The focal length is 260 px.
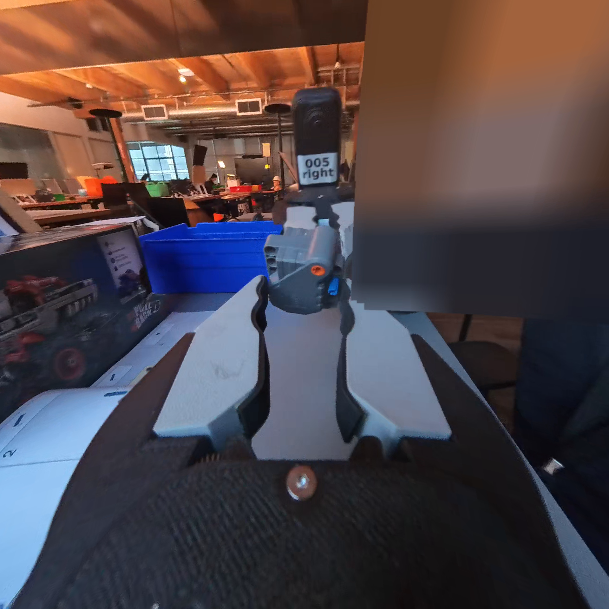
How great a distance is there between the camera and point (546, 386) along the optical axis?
238mm

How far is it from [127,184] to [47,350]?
3.813 meters

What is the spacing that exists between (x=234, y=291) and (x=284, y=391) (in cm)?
27.6

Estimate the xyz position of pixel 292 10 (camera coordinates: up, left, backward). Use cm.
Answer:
(345.0, 14.4, -300.3)

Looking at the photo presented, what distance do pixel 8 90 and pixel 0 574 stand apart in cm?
777.9

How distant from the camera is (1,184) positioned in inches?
118.22

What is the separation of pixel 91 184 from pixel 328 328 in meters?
5.428

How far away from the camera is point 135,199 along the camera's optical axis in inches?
93.84

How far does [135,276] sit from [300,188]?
0.230 metres

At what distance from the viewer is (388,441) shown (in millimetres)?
64

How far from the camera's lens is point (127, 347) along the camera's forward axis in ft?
1.007

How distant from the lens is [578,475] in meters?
0.195

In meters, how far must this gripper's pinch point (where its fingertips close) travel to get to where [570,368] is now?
0.245

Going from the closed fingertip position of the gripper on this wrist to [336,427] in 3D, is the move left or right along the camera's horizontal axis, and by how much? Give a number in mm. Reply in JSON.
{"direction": "right", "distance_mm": 26}

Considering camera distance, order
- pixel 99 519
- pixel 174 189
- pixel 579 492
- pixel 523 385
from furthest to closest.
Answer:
pixel 174 189, pixel 523 385, pixel 579 492, pixel 99 519

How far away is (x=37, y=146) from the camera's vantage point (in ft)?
16.206

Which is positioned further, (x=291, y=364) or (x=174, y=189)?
(x=174, y=189)

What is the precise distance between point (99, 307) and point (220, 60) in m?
6.488

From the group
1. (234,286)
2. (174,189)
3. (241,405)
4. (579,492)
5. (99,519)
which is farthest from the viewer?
(174,189)

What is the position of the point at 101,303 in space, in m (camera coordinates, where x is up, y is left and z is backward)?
(0.001, 0.212, -0.268)

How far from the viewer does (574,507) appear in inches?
7.55

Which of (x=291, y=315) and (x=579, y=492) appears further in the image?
(x=291, y=315)

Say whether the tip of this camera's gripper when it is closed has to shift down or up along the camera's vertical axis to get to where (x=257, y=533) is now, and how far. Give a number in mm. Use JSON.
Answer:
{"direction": "down", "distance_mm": 54}

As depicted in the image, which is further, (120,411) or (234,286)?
(234,286)

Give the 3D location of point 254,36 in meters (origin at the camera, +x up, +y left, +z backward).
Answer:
(3.297, 0.619, -3.145)

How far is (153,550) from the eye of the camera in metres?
0.042

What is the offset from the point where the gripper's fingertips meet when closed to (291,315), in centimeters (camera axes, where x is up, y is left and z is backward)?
(-3.2, 2.0, -23.2)
